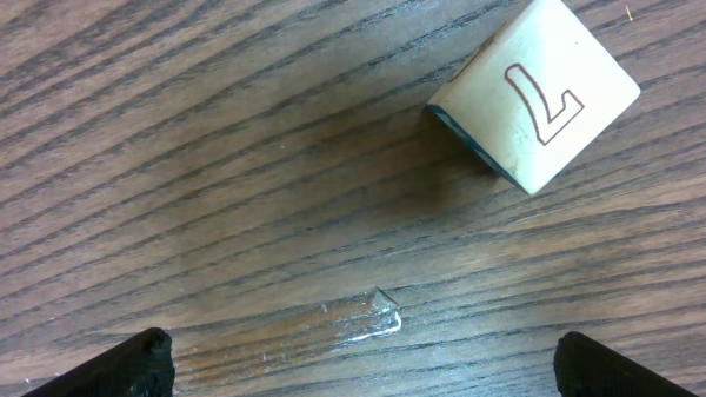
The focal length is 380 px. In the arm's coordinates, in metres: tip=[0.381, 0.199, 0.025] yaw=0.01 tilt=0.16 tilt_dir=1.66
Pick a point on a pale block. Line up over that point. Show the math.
Pale block: at (539, 90)
Where the gripper would land: (374, 292)
Error right in the image ≈ 0.035 m
Error up in the image ≈ 0.062 m
Image right, in the arm's axes = (cos(yaw), sin(yaw)) = (cos(0.01), sin(0.01)) = (1.000, 0.010)
Image up, in the arm's axes = (-sin(yaw), cos(yaw)) = (-0.010, 1.000)
Move = error right × image right + error up × image up = 0.035 × (1.000, 0.010) + 0.062 × (-0.010, 1.000) = (0.034, 0.062) m
New position = tip + move = (0.381, 0.199) + (0.034, 0.062) = (0.415, 0.261) m
Length of the move = √(0.034² + 0.062²) = 0.071 m
Lined up before moving (within 0.02 m)? 0.071 ≥ 0.02, so no
